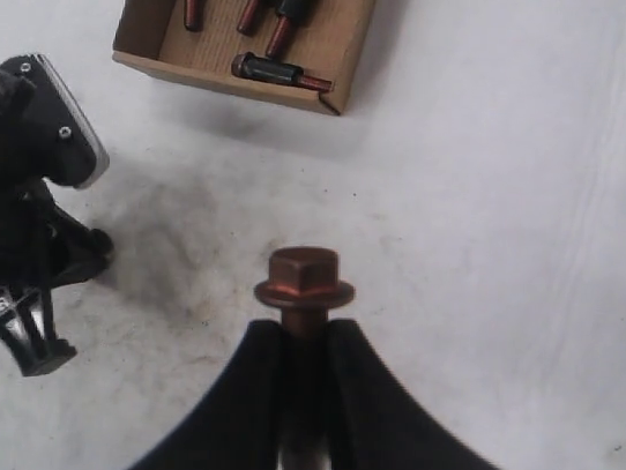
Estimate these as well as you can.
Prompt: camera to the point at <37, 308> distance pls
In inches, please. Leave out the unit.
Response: 11.0

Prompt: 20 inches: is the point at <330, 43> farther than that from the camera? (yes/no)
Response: No

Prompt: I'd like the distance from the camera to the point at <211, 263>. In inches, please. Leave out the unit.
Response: 14.4

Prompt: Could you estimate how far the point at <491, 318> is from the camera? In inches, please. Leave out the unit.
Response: 12.0

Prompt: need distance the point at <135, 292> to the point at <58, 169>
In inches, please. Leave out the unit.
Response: 5.3

